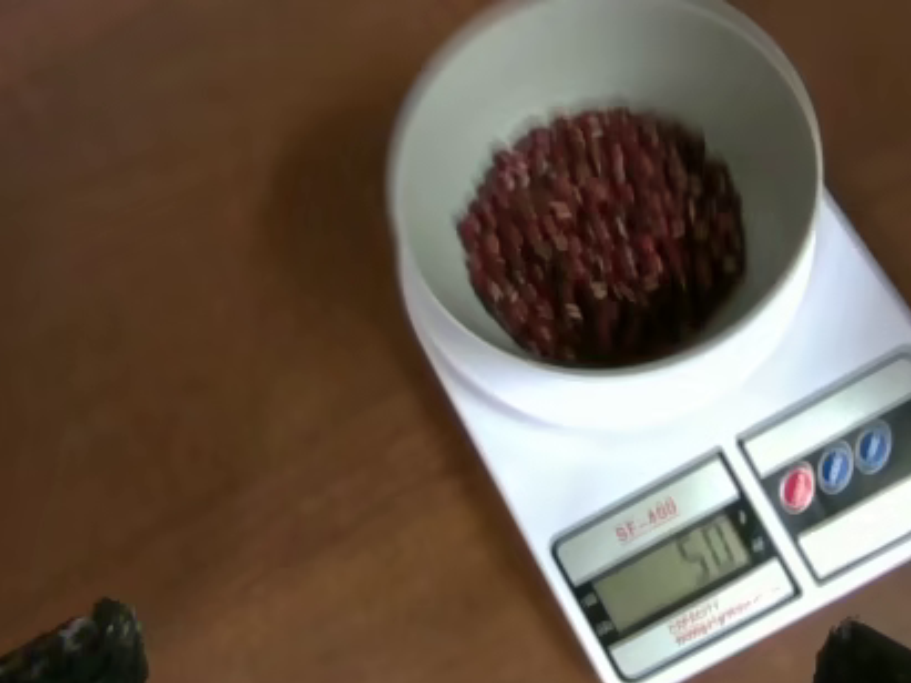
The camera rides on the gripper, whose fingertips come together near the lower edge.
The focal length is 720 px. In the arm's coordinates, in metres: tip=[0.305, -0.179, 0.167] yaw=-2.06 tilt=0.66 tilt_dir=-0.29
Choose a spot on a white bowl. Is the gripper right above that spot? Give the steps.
White bowl: at (544, 58)
Going straight down, the gripper lands at: (562, 587)
Gap right in the image ≈ -0.001 m
Gap up in the image ≈ 0.166 m
Image right, in the arm's axes = (cos(yaw), sin(yaw)) = (cos(-2.06), sin(-2.06)) = (-0.470, -0.883)
Image up, in the arm's axes = (-sin(yaw), cos(yaw)) = (0.883, -0.470)
Move = gap right × image right + gap up × image up = -0.001 × (-0.470, -0.883) + 0.166 × (0.883, -0.470) = (0.147, -0.077) m
New position = tip + move = (0.305, -0.179) + (0.147, -0.077) = (0.452, -0.256) m
Distance to move = √(0.147² + (-0.077)²) = 0.166 m
Lined up (within 0.02 m)? 0.166 ≥ 0.02, so no
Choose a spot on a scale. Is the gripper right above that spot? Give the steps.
Scale: at (710, 520)
Going straight down, the gripper lands at: (562, 587)
Gap right in the image ≈ 0.050 m
Gap up in the image ≈ 0.022 m
Image right, in the arm's axes = (cos(yaw), sin(yaw)) = (cos(-2.06), sin(-2.06)) = (-0.470, -0.883)
Image up, in the arm's axes = (-sin(yaw), cos(yaw)) = (0.883, -0.470)
Move = gap right × image right + gap up × image up = 0.050 × (-0.470, -0.883) + 0.022 × (0.883, -0.470) = (-0.004, -0.054) m
New position = tip + move = (0.305, -0.179) + (-0.004, -0.054) = (0.301, -0.233) m
Distance to move = √((-0.004)² + (-0.054)²) = 0.054 m
Lined up (within 0.02 m)? 0.054 ≥ 0.02, so no
